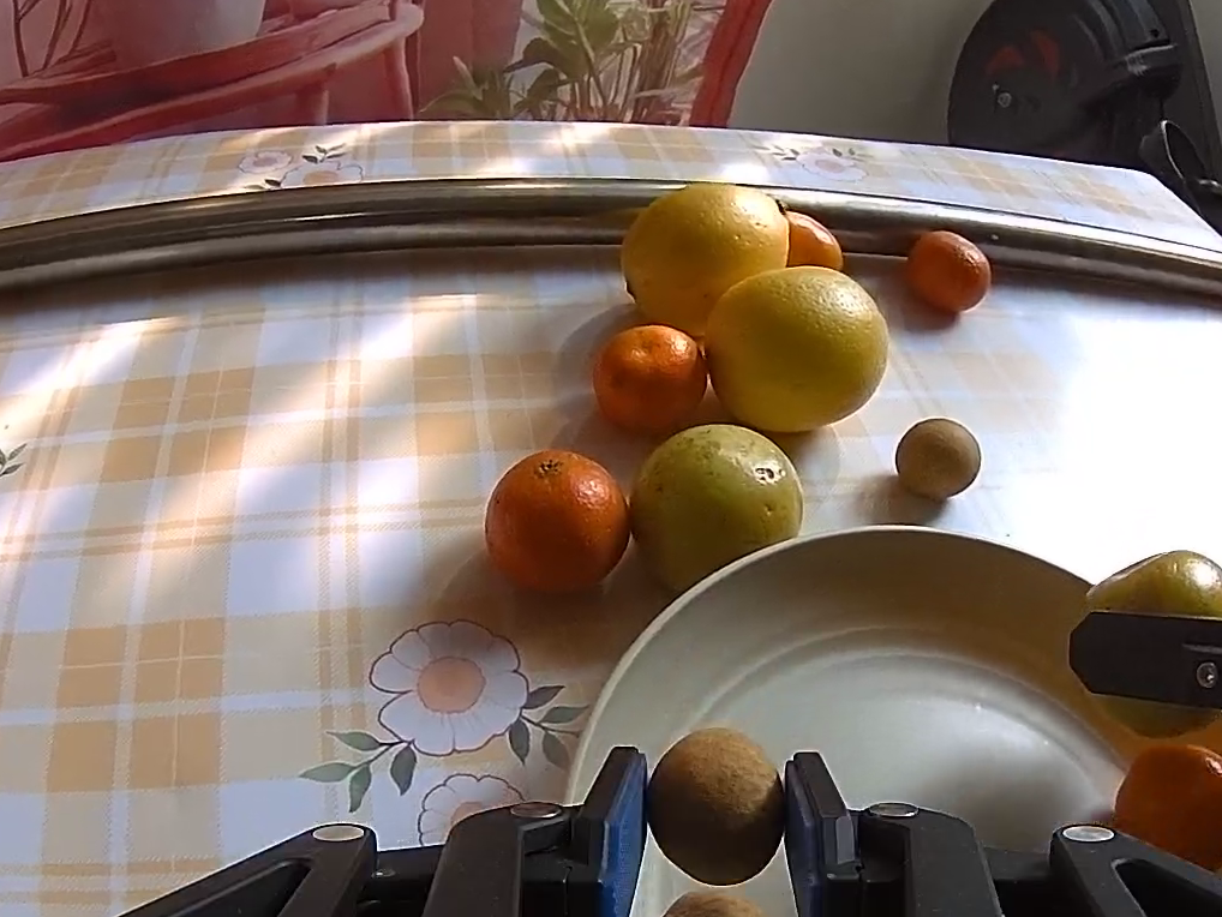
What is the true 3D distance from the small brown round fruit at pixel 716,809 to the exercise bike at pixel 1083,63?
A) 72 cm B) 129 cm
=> B
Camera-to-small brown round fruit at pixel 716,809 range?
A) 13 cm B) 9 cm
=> A
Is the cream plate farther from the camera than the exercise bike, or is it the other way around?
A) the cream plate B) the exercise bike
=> B
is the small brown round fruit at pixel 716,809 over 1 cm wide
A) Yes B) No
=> A
